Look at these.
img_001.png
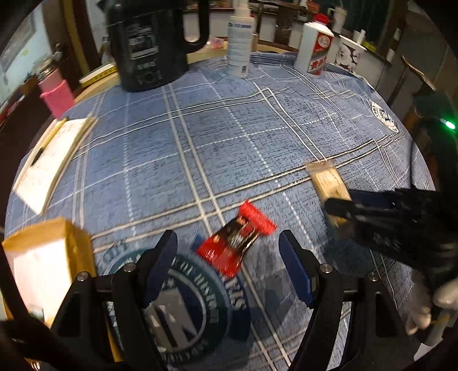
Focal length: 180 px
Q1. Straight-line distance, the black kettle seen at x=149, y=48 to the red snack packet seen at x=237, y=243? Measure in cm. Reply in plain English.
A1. Close to 32.1cm.

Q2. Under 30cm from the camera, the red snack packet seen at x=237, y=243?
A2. yes

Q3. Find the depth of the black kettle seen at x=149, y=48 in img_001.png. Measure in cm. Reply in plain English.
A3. Around 20.5cm.

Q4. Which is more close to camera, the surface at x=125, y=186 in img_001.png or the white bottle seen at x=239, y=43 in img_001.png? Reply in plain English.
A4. Pretty sure it's the surface at x=125, y=186 in img_001.png.

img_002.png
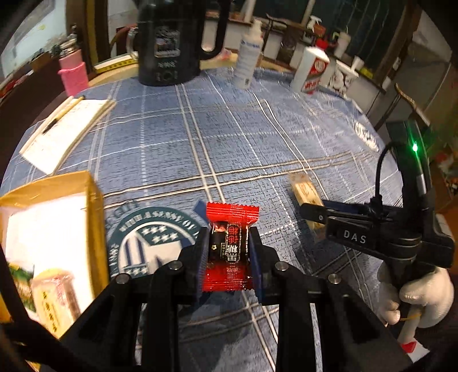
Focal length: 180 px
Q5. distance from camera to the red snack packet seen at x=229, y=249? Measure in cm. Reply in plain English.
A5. It's about 11.3cm away.

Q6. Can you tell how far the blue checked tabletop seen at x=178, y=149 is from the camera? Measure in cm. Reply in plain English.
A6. Close to 23.0cm.

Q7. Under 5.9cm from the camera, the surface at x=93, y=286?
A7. no

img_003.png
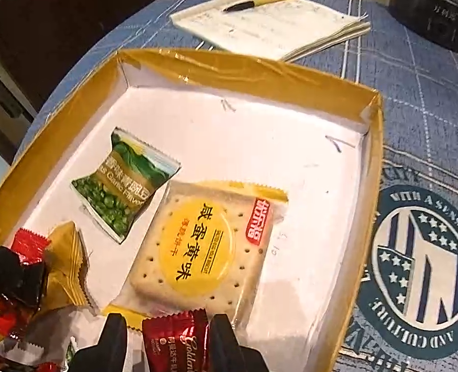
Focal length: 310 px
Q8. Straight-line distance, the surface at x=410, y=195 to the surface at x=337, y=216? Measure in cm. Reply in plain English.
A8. Roughly 6.7cm in a straight line.

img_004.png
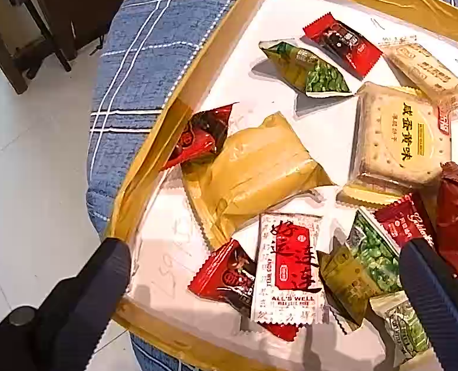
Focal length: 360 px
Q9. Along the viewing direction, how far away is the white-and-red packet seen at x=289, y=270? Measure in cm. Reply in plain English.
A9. It's roughly 18.6cm from the lens.

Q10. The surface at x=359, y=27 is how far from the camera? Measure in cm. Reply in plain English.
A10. It's about 28.8cm away.

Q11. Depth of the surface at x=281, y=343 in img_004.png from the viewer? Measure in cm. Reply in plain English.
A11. 18.9cm, roughly.

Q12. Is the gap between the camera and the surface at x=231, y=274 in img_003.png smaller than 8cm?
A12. no

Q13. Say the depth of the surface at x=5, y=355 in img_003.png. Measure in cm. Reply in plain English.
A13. It's roughly 14.5cm from the lens.

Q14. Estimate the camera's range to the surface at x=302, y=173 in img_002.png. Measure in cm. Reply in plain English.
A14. 24.0cm or so.

